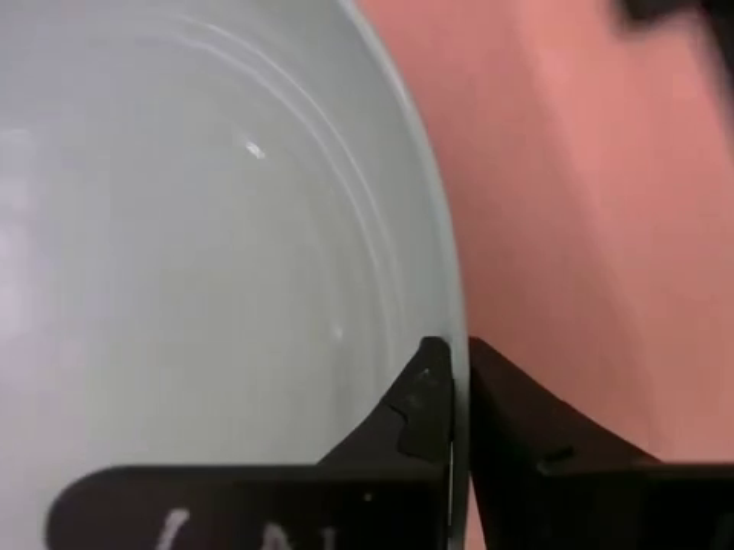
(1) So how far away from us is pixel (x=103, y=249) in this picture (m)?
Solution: 0.167
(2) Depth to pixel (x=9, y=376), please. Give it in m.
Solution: 0.170
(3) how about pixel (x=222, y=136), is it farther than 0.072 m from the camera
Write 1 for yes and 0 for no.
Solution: 1
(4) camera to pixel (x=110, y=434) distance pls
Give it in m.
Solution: 0.164
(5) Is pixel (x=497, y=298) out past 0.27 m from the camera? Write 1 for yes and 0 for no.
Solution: 0
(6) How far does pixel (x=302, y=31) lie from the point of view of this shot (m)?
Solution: 0.124
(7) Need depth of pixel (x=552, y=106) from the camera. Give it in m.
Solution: 0.148
